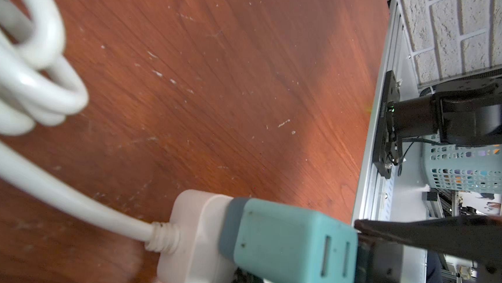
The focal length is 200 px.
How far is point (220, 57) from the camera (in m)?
0.125
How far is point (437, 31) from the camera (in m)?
0.466
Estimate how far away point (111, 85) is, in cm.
8.8
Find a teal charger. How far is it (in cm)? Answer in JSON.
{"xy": [284, 242], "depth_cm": 6.8}
